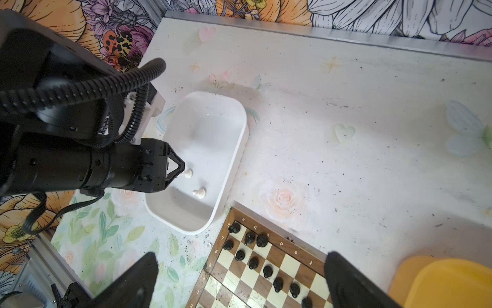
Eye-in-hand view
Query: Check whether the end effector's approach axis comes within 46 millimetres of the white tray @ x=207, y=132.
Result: Nope.
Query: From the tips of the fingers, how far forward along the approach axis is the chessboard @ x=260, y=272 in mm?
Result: 122
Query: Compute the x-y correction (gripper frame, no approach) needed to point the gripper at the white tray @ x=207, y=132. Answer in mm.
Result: left: 74, down: 33
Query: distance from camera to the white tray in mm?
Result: 398
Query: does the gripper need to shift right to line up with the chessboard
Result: Yep.
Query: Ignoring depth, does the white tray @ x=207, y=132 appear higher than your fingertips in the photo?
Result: Yep.
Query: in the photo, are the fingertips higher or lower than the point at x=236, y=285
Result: Higher.
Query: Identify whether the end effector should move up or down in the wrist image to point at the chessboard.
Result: down
